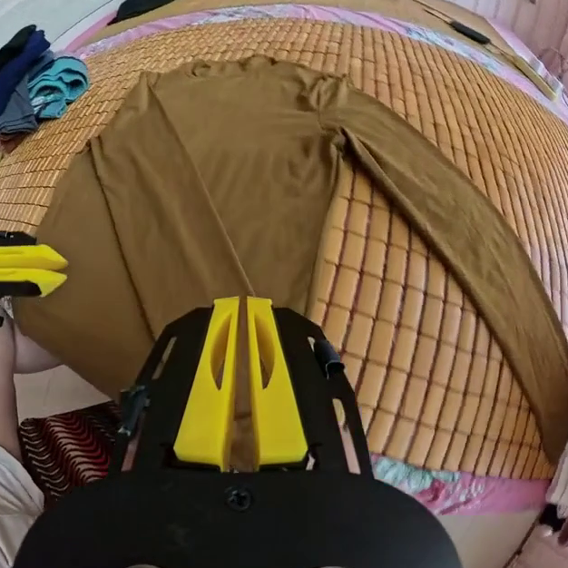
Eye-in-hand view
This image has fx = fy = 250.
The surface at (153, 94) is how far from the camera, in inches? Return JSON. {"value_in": 14.3}
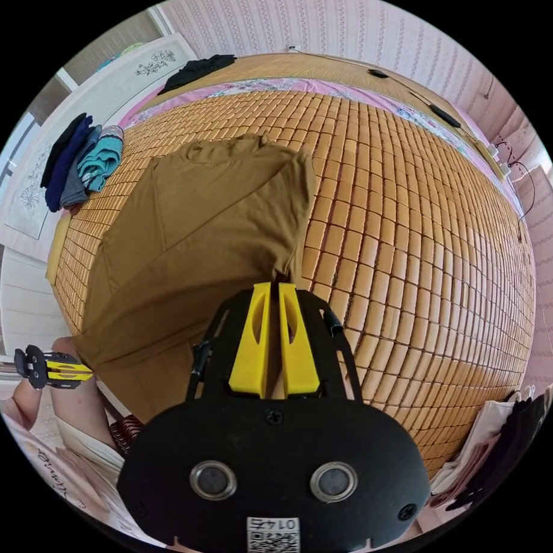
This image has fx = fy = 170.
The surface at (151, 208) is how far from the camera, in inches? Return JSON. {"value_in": 9.6}
